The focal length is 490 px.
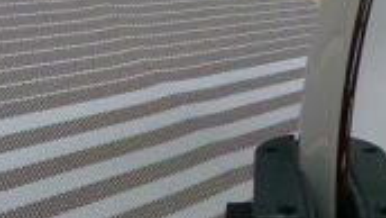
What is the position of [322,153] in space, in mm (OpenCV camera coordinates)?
(23, 8, 85)

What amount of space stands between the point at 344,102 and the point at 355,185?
0.015 meters

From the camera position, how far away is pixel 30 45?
1.095ft

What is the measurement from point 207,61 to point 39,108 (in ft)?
0.418

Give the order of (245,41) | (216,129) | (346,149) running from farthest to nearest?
(245,41)
(216,129)
(346,149)

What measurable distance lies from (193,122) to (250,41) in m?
0.119

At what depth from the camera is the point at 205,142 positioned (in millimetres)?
306

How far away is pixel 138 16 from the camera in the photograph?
38.9cm

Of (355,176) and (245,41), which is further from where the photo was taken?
(245,41)

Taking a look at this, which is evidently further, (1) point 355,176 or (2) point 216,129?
(2) point 216,129

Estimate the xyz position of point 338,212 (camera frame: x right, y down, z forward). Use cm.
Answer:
(2.5, 1.8, 8.0)

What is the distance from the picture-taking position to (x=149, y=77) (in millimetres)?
339

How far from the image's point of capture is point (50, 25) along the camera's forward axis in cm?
35.4

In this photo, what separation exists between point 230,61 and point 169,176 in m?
0.129

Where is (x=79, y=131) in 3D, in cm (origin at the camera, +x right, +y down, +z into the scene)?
(-6.2, 1.3, 28.8)

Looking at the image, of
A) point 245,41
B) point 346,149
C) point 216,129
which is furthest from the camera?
point 245,41

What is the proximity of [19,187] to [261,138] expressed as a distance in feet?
0.486

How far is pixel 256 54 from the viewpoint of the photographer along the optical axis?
1.290 ft

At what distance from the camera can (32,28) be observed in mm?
348

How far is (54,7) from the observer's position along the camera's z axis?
14.62 inches

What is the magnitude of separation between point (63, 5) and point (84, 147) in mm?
138

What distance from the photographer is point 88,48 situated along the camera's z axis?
1.135ft
